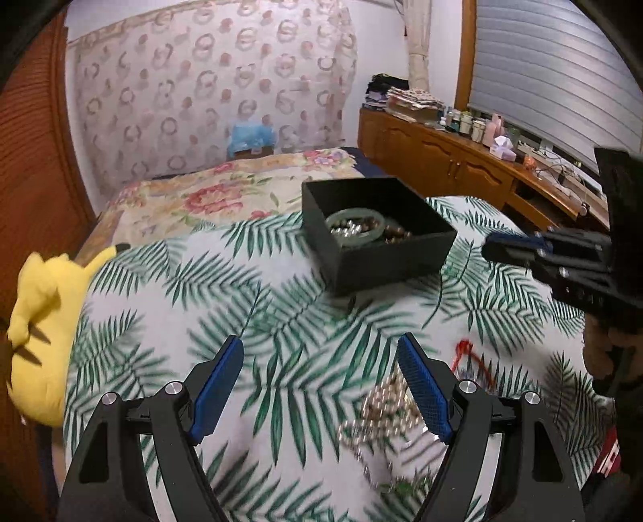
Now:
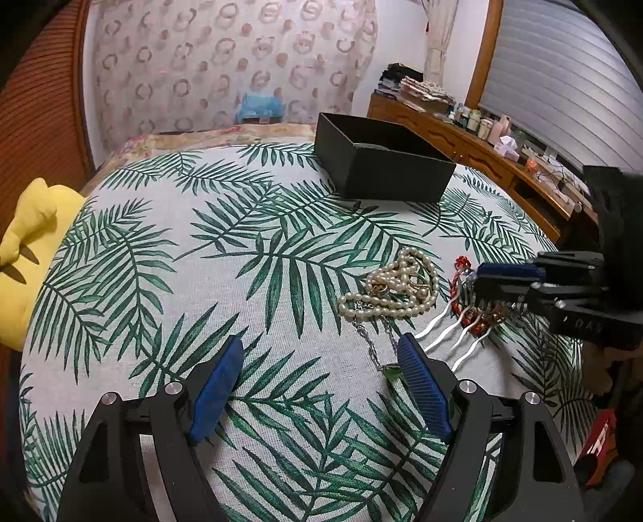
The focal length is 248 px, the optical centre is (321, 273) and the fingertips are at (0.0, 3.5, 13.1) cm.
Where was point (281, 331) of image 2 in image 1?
[287, 463]
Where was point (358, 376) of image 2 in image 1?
[355, 493]
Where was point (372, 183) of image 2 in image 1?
[365, 275]
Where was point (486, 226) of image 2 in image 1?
[492, 284]
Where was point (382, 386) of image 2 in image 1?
[377, 498]
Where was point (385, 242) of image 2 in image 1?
[382, 348]
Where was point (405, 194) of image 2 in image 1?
[403, 275]
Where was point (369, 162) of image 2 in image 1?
[359, 260]
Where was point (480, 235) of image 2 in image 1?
[485, 302]
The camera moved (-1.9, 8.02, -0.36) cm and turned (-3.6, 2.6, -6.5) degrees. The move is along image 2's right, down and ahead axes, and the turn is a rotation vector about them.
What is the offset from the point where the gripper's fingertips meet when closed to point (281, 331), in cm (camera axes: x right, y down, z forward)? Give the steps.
Match in image 1: (287, 463)
Lens distortion: too large to triangulate
Depth by eye: about 13.4 cm
Right of the camera = (x - centre x) * depth / focal length = (281 - 321) * 13.4 / 248 = -2.2 cm
Down from the camera = (y - centre y) * depth / focal length = (331 - 273) * 13.4 / 248 = 3.1 cm
From the fingertips = (right, down, depth) - fingertips = (-2.2, 3.1, 13.4) - (0.0, 3.5, 13.1) = (-2.2, -0.4, 0.3) cm
Would the fingertips close on that exact spot? maybe
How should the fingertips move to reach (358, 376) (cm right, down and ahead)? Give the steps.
Match in image 1: (355, 493)
Lens distortion: too large to triangulate
Depth by eye: about 12.4 cm
Right of the camera: about 2.0 cm
Down from the camera: about 5.5 cm
From the fingertips = (right, down, depth) - fingertips = (2.0, 5.5, 12.4) - (0.0, 3.5, 13.1) = (2.0, 2.0, -0.7) cm
Would the fingertips close on that exact spot? maybe
